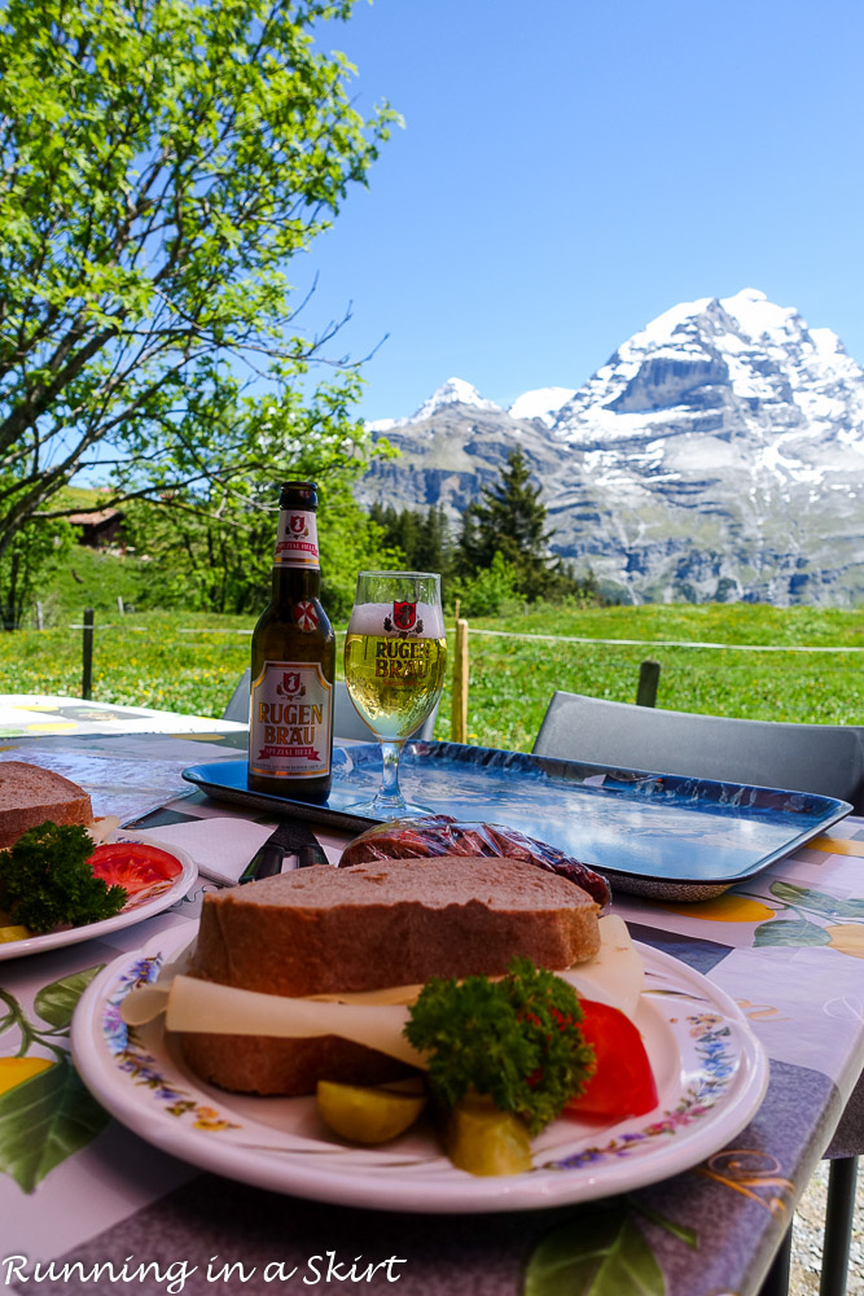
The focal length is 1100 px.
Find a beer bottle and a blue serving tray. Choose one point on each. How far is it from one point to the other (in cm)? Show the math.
Beer bottle: pixel (292, 664), depth ≈ 73.0 cm
Blue serving tray: pixel (571, 809), depth ≈ 80.4 cm
Gap across the image ≈ 22.2 cm
Depth gap = 80.4 - 73.0 = 7.4 cm
Total distance = √(gap across the image² + depth gap²) = √(22.2² + 7.4²) = 23.4 cm
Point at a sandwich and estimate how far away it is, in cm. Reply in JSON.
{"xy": [356, 960], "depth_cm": 40.0}
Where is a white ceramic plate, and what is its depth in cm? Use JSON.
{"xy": [413, 1161], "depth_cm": 33.0}
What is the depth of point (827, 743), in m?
1.125
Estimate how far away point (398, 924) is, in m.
0.402
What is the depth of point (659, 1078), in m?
0.369
